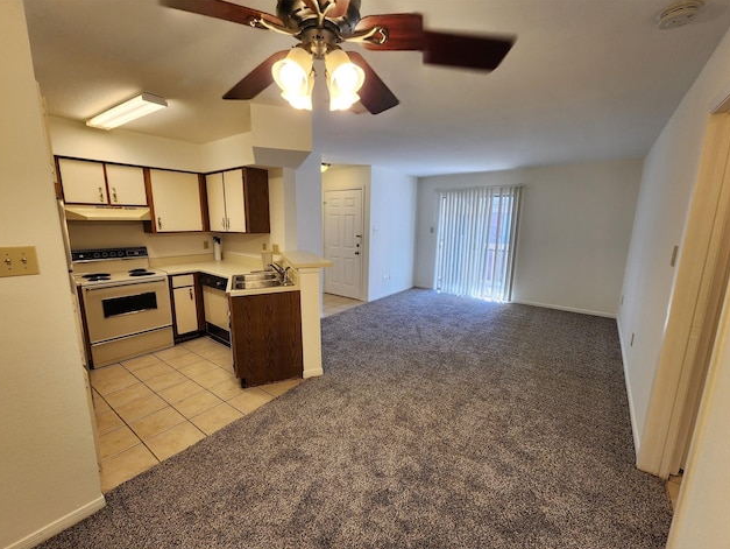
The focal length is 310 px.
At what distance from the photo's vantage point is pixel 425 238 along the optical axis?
20.5ft

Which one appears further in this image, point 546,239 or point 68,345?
point 546,239

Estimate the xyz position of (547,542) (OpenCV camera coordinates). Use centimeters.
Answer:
(83, 121, 139)

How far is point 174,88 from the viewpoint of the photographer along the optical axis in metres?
2.11

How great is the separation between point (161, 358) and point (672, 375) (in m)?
4.03

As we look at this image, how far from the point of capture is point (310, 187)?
12.5ft

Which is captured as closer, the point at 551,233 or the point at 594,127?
the point at 594,127

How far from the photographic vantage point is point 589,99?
7.14ft

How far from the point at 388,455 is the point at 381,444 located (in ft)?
0.32

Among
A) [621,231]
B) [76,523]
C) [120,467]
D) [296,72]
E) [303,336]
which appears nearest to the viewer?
[296,72]

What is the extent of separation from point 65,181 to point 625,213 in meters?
6.57

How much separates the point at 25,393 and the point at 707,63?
3656 mm

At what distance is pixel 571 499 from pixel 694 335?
3.49 ft

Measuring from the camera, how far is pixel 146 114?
2526 mm

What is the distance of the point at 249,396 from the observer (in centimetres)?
248

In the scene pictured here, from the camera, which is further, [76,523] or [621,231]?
[621,231]

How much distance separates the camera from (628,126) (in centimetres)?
276

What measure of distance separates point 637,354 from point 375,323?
2703mm

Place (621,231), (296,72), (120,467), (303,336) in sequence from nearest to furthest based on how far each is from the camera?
(296,72)
(120,467)
(303,336)
(621,231)

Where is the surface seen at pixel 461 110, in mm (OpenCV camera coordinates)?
(749, -1273, 2392)

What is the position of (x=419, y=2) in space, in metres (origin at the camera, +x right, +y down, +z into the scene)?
(0.22, -1.11, 1.26)

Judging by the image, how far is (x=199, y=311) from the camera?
359 centimetres

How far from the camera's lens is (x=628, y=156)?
4.00m
